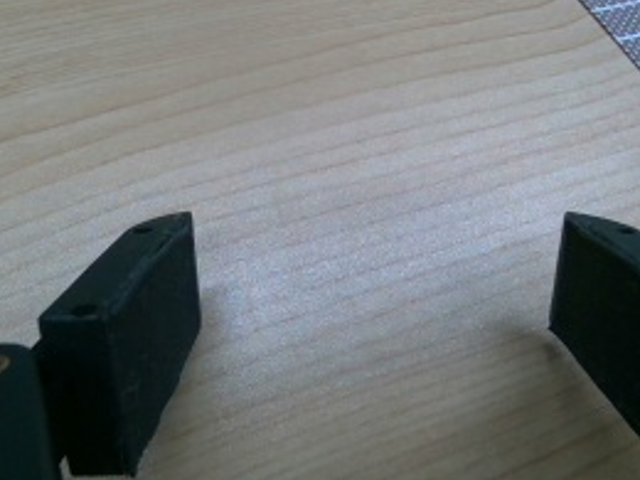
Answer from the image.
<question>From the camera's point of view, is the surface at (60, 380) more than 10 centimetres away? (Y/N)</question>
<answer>N</answer>
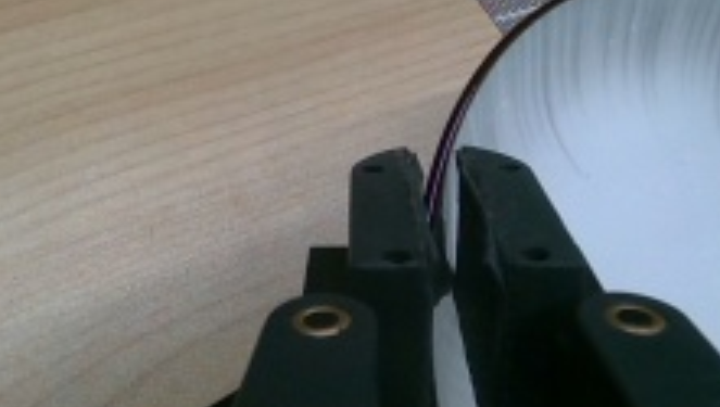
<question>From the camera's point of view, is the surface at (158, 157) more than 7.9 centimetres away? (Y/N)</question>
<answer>Y</answer>
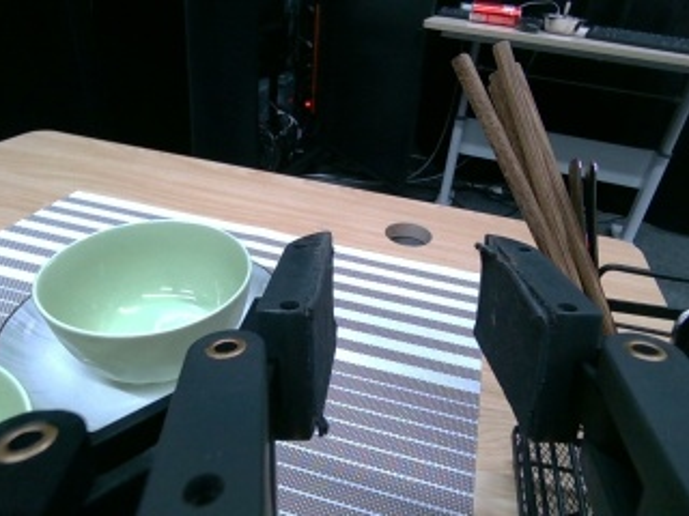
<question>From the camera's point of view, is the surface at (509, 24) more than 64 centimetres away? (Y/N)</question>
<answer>Y</answer>
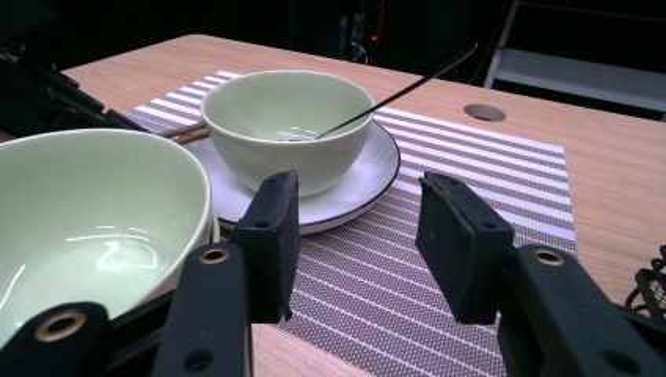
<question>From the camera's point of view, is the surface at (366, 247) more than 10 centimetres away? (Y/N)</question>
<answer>Y</answer>
